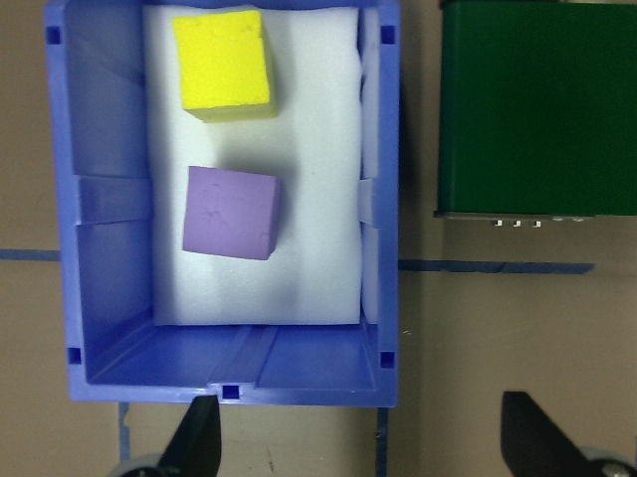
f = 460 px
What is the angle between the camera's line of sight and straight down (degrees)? 7 degrees
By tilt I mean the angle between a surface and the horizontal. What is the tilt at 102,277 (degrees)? 83 degrees
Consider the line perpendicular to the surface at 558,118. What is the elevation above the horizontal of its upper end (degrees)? 90 degrees
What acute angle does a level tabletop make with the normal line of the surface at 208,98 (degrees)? 88 degrees
